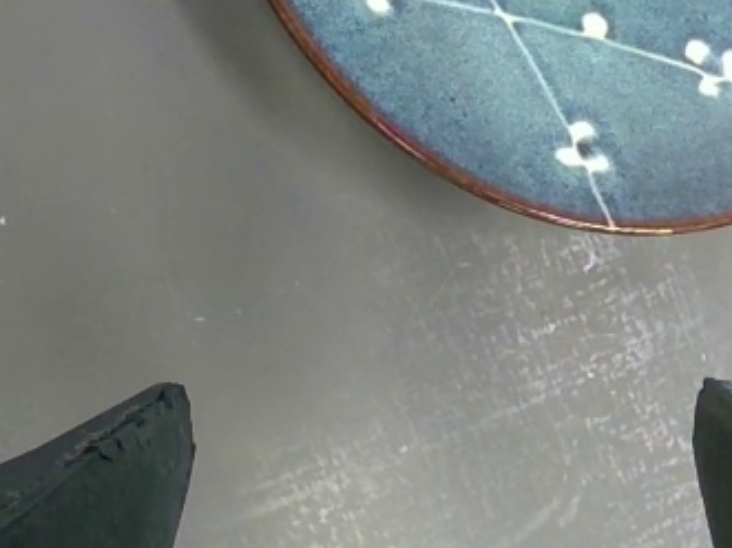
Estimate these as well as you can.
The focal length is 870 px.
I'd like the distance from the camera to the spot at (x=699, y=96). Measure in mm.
223 millimetres.
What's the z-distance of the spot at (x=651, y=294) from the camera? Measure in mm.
250 millimetres.
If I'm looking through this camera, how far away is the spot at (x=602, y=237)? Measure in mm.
247 millimetres.
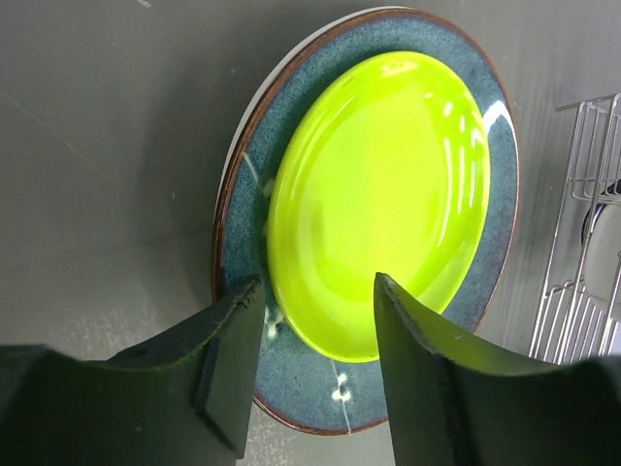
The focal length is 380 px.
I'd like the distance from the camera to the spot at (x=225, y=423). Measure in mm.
90 millimetres.
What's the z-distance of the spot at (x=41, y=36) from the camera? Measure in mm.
120 millimetres.
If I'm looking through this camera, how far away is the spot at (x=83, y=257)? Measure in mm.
141 millimetres.
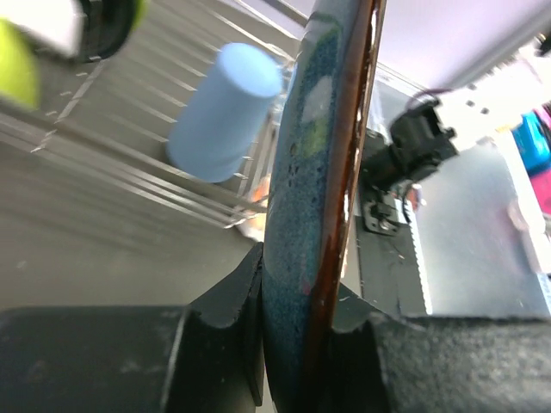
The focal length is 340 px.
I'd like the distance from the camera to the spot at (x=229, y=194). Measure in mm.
365 millimetres.
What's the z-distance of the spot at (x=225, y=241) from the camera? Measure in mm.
382 millimetres.
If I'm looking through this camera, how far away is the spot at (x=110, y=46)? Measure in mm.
354 millimetres.
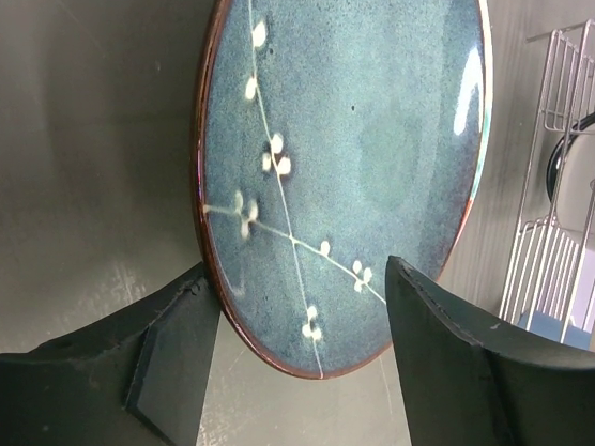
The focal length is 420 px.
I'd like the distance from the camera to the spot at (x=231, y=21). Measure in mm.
134 millimetres.
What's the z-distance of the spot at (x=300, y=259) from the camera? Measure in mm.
183 millimetres.
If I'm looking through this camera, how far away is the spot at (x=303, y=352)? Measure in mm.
180 millimetres.
